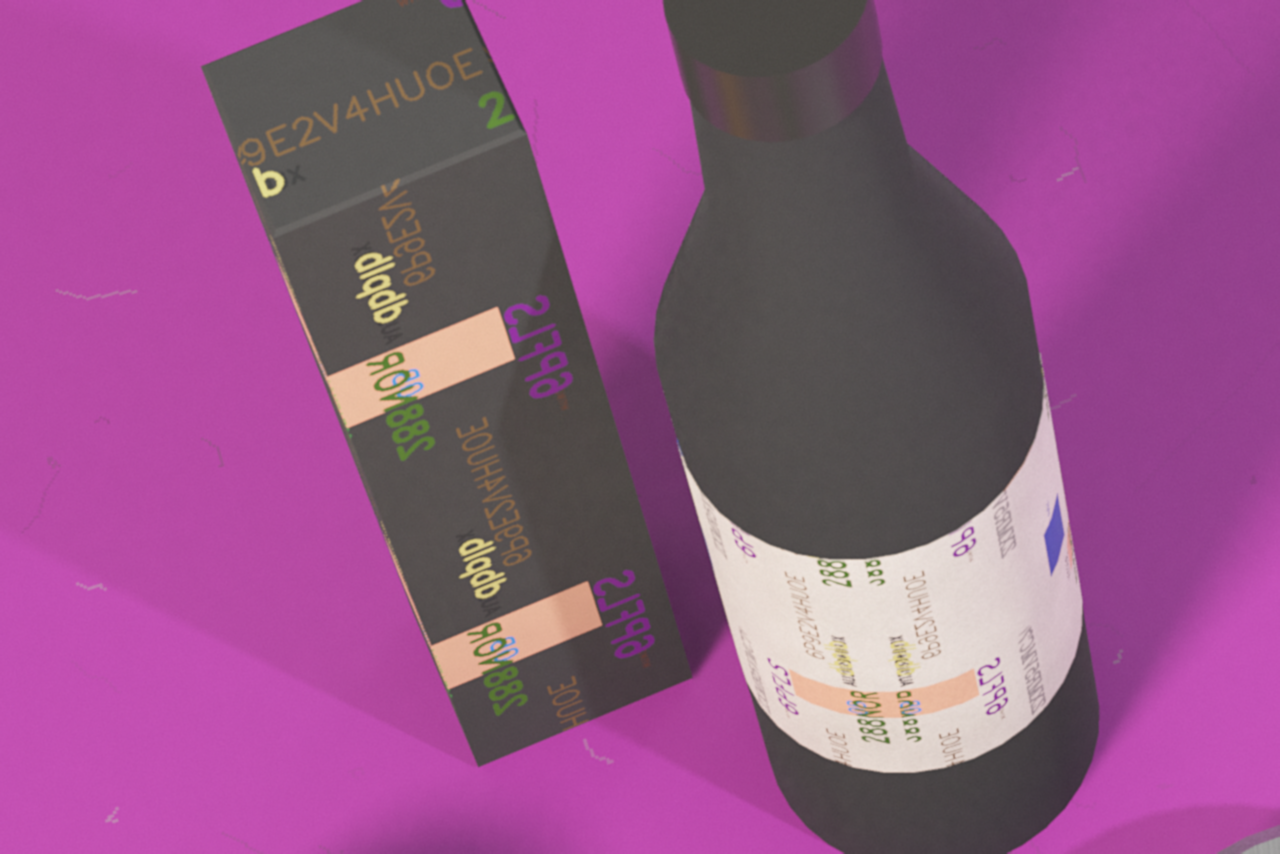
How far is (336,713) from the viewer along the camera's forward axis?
1016mm

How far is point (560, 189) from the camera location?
3.497 ft

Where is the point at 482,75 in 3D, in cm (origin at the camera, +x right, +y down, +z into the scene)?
(-2.4, -5.4, 85.9)

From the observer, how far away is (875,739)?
938 millimetres

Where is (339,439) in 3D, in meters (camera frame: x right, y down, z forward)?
(-0.056, 0.002, 1.045)

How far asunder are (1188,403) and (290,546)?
16.8cm

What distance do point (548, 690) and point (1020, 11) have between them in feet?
0.57

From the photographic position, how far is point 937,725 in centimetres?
93.4

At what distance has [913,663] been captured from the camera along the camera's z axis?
914mm

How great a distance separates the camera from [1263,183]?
3.423 ft

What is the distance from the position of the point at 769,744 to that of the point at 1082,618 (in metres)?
0.06

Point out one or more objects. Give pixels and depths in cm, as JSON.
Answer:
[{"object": "bottle", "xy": [869, 448], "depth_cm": 85.9}]

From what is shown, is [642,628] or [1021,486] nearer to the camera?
[1021,486]

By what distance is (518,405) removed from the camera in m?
0.91

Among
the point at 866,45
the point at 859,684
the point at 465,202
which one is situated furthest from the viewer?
the point at 859,684

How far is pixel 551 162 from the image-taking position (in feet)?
3.51

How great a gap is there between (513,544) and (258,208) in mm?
98

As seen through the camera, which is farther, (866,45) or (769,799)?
(769,799)
